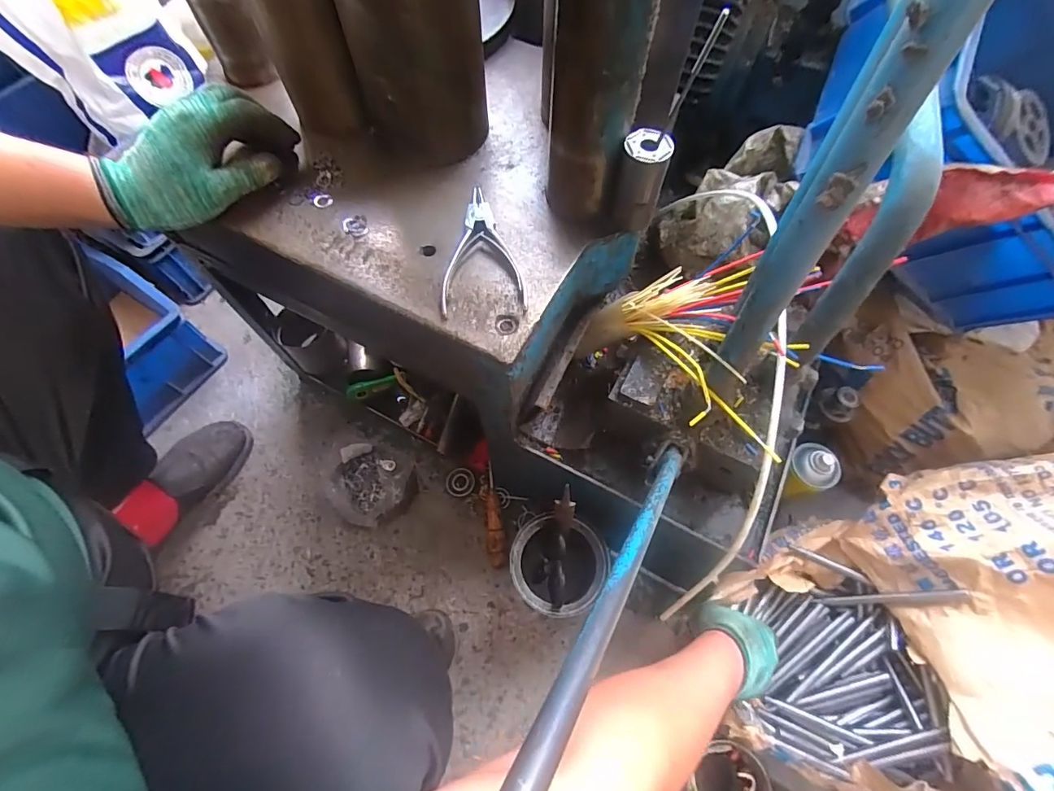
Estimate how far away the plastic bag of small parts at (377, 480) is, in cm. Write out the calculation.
Edge pixels: (324, 485), (418, 485)
True size across the view ≈ 14.7 cm
Size in pixels = 418 - 324 = 94 px
Focal length ≈ 460 px
Depth = focal length × true size / size in pixels = 460 × 14.7 / 94 = 71.9 cm
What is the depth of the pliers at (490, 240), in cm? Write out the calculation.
Edge pixels: (479, 186), (444, 319)
True size across the view ≈ 12.0 cm
Size in pixels = √((479 - 444)² + (319 - 186)²) = 138 px
Depth = focal length × true size / size in pixels = 460 × 12.0 / 138 = 40.0 cm
